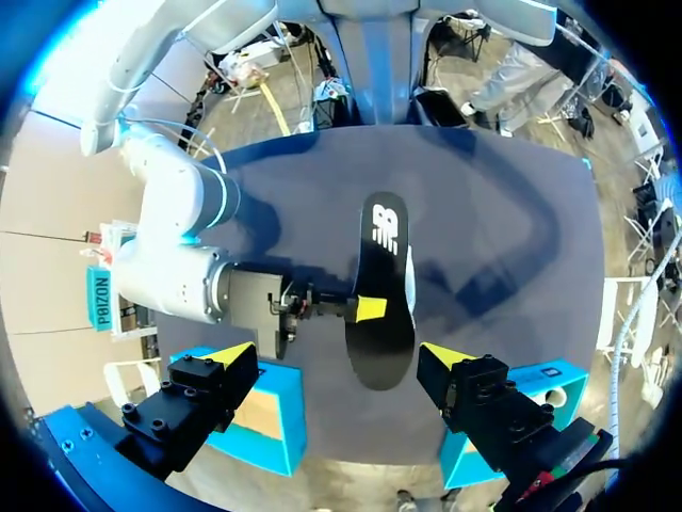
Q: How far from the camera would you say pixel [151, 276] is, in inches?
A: 8.1 inches
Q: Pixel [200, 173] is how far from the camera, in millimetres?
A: 239 millimetres
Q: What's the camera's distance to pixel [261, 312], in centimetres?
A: 22.2 centimetres
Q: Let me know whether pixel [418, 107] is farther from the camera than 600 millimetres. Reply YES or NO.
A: YES
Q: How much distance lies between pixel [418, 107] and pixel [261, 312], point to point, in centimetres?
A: 121.2 centimetres
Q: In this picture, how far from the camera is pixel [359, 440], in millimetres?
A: 486 millimetres
